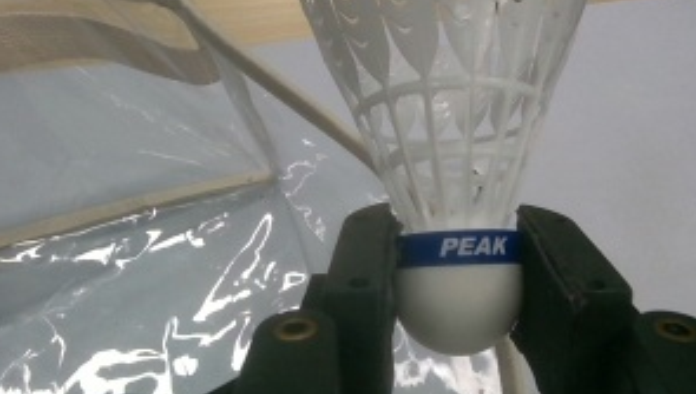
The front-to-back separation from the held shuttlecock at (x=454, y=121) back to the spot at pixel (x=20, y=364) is 242 mm.
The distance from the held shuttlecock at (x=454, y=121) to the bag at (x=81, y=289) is 325 mm.
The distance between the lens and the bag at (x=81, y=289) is 336 mm.
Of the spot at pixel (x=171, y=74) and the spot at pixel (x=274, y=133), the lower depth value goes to the spot at pixel (x=171, y=74).
